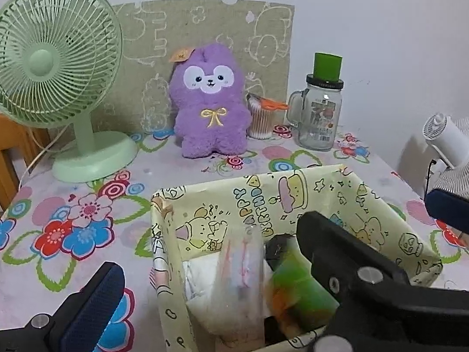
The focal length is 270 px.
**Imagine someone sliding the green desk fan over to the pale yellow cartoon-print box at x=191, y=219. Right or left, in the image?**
right

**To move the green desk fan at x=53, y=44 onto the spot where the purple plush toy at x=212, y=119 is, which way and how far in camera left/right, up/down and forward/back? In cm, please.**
right by 19.0 cm; down by 6.2 cm; forward by 20.4 cm

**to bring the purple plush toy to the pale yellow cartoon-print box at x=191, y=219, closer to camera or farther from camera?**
closer

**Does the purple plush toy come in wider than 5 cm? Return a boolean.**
true

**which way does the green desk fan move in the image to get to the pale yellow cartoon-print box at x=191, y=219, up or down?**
down

